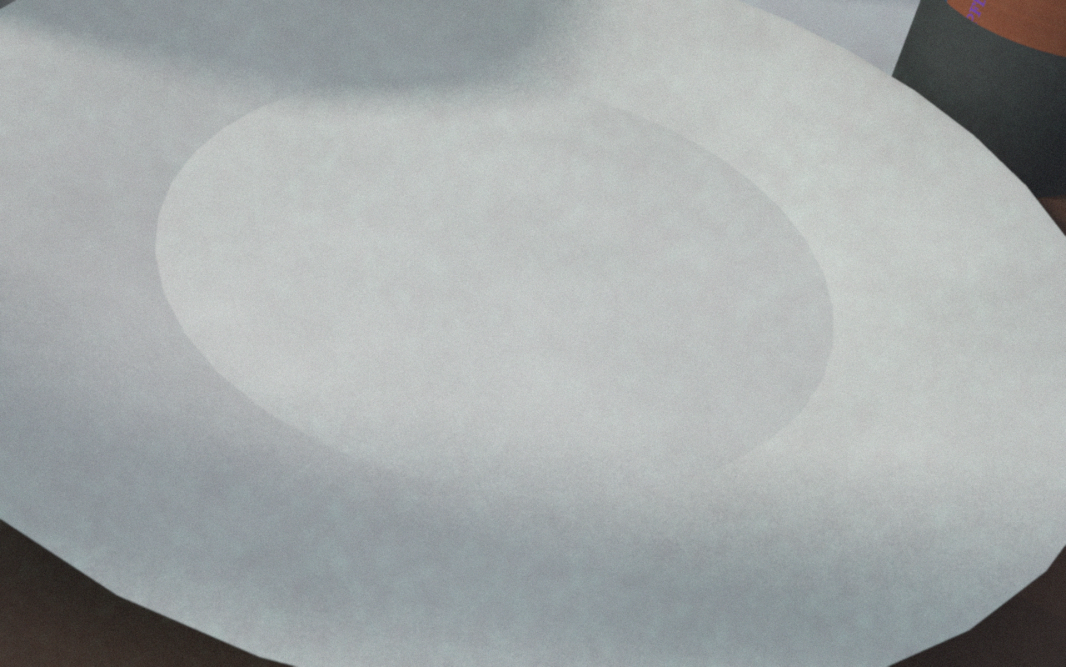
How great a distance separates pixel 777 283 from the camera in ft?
0.945

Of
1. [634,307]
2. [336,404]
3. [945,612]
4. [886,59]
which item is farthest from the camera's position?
[886,59]

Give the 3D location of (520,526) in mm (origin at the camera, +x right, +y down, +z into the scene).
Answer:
(-2, 32, 217)

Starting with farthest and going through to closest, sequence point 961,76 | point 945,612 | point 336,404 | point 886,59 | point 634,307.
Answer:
1. point 886,59
2. point 961,76
3. point 634,307
4. point 336,404
5. point 945,612

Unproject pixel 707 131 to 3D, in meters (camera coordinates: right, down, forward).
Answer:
(0.044, -0.051, 0.331)

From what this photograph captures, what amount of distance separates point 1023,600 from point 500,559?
0.319ft

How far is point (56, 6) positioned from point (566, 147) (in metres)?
0.123

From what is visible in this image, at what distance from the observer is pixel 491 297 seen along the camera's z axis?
26.8 centimetres

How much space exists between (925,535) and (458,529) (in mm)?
79

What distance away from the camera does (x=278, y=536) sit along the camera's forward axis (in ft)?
0.656

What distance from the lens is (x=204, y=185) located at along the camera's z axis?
0.281 m

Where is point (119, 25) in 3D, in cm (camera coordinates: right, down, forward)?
(-9.7, -7.2, 30.6)

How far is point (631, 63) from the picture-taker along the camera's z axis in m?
0.345

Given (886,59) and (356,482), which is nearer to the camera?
(356,482)

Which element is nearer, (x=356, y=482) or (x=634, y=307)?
(x=356, y=482)

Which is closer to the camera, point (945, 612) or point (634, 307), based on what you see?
point (945, 612)

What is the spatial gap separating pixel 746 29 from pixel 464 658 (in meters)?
0.224

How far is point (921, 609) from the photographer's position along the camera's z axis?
0.668 ft

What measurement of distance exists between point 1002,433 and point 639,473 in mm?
69

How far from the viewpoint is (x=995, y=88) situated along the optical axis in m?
0.328

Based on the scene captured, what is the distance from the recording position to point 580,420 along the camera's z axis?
0.244 m

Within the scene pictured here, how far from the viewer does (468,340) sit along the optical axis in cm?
25.6

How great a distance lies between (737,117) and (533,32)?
6.0 centimetres
